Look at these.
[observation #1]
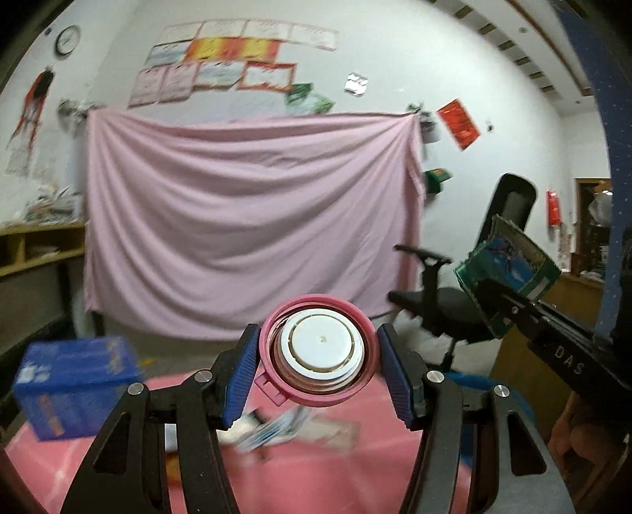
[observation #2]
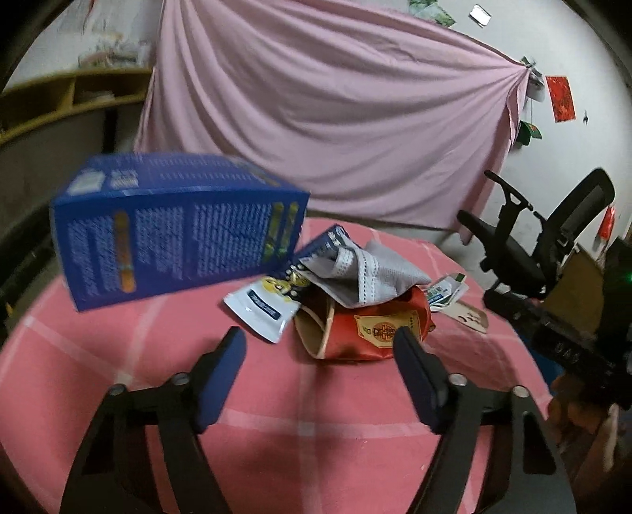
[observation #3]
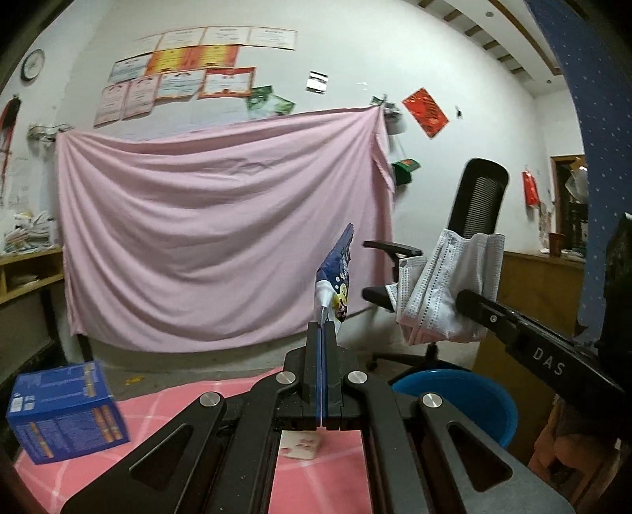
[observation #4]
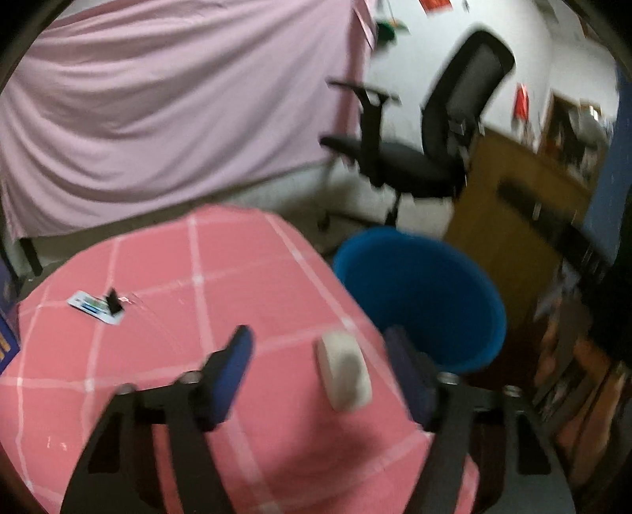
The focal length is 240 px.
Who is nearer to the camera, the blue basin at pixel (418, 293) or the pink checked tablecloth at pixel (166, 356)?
The pink checked tablecloth
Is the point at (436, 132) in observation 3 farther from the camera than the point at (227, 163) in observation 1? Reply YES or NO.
YES
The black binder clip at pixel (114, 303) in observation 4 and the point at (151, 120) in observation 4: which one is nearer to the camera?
The black binder clip at pixel (114, 303) in observation 4
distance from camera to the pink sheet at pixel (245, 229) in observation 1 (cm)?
102.1 centimetres
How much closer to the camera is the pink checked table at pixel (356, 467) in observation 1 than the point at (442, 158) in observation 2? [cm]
78.9 centimetres
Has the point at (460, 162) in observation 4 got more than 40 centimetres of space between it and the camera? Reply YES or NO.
YES
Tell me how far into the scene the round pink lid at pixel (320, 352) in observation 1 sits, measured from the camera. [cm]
10.4 centimetres
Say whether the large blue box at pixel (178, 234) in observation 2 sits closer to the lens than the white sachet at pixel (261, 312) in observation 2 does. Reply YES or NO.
YES
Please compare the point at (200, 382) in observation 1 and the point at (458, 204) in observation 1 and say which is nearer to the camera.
The point at (200, 382) in observation 1
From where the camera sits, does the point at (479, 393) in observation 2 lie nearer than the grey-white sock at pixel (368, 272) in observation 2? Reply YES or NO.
YES
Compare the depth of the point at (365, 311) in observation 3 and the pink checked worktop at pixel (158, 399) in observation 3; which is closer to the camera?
The pink checked worktop at pixel (158, 399) in observation 3
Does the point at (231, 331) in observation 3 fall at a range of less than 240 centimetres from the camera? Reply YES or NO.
YES
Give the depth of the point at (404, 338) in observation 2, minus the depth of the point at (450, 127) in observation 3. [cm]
-126.2 centimetres
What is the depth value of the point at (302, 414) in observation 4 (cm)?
12.5 centimetres
